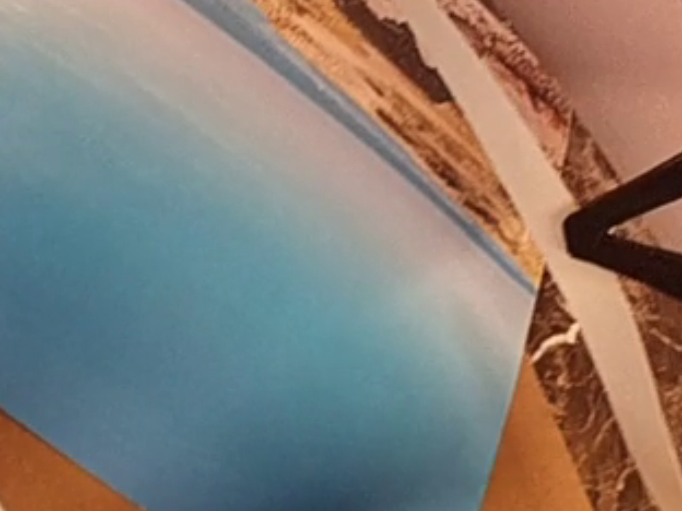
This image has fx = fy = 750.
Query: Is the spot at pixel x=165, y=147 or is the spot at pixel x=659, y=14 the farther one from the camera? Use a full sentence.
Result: Of the spot at pixel x=165, y=147 and the spot at pixel x=659, y=14, the one with the larger depth is the spot at pixel x=659, y=14.
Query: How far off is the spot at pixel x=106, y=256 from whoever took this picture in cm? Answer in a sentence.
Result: The distance from the camera to the spot at pixel x=106, y=256 comes out to 24.1 centimetres.
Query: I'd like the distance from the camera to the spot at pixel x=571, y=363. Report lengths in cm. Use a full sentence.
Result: The z-distance from the camera to the spot at pixel x=571, y=363 is 37.2 centimetres.
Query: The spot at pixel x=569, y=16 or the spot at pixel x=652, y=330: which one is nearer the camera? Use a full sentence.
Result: Between the spot at pixel x=569, y=16 and the spot at pixel x=652, y=330, the one that comes first in depth is the spot at pixel x=652, y=330.
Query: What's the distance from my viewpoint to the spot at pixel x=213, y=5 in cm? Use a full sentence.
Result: The distance from the camera to the spot at pixel x=213, y=5 is 32.6 centimetres.
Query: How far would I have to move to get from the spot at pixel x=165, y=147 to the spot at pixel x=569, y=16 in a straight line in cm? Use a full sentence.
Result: The distance separating the spot at pixel x=165, y=147 and the spot at pixel x=569, y=16 is roughly 38.8 centimetres.
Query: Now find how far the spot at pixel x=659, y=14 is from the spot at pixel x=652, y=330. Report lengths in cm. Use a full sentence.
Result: The spot at pixel x=652, y=330 and the spot at pixel x=659, y=14 sit about 23.3 centimetres from each other.
